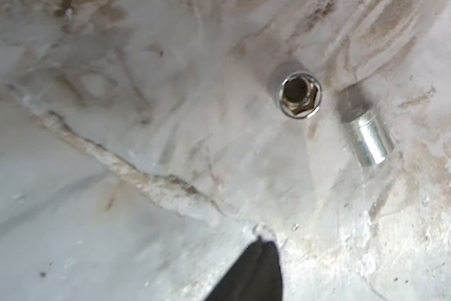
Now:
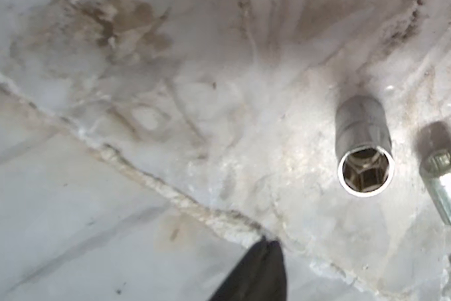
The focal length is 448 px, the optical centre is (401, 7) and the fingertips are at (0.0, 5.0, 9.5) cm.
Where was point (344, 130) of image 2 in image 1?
[275, 91]
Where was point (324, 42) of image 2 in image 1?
[259, 16]
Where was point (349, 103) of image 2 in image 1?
[280, 69]
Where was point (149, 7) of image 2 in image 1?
out of view
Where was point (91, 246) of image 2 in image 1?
[19, 222]
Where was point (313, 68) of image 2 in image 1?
[249, 38]
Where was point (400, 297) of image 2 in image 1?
[327, 257]
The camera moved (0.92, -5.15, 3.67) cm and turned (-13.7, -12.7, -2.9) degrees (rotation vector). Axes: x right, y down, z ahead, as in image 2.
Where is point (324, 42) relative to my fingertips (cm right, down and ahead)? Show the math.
Same point in image 1: (259, 16)
Lens distortion: small
Without the rotation = (259, 16) rotated by (13.7, 12.7, 2.9) degrees = (363, -96)
Parallax in y = -96 - 42 = -138 px
Pixels from centre = -96 - 7 = -103 px
Depth = (focal length · move down - pixels from centre · move ahead) / parallax = (448 · (-5.15) - (-103) · 3.67) / (-138) = (-2307.2 - (-378.01)) / (-138) = -1929.19 / (-138) = 14.0 cm
Right of the camera = (x - centre x) · depth / focal length = (324 - 401) · 14.0 / 448 = -2.4 cm
Down from the camera = (y - centre y) · depth / focal length = (42 - 7) · 14.0 / 448 = 1.1 cm
From the fingertips = (right, down, depth) - fingertips = (-2.4, 1.1, 14.0) - (0.0, 5.0, 9.5) = (-2.4, -3.9, 4.5) cm
If I closed now, would that point be between the fingertips? no
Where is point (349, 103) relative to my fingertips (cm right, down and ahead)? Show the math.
Same point in image 1: (280, 69)
Lens distortion: small
Without the rotation = (280, 69) rotated by (13.7, 12.7, 2.9) degrees = (383, -43)
Parallax in y = -43 - 103 = -146 px
Pixels from centre = -43 - 7 = -50 px
Depth = (focal length · move down - pixels from centre · move ahead) / parallax = (448 · (-5.15) - (-50) · 3.67) / (-146) = (-2307.2 - (-183.5)) / (-146) = -2123.7 / (-146) = 14.5 cm
Right of the camera ≈ -1.7 cm
Down from the camera ≈ 2.9 cm
From the fingertips = (right, down, depth) - fingertips = (-1.7, 2.9, 14.5) - (0.0, 5.0, 9.5) = (-1.7, -2.1, 5.0) cm
If I closed now, would that point be between the fingertips? no
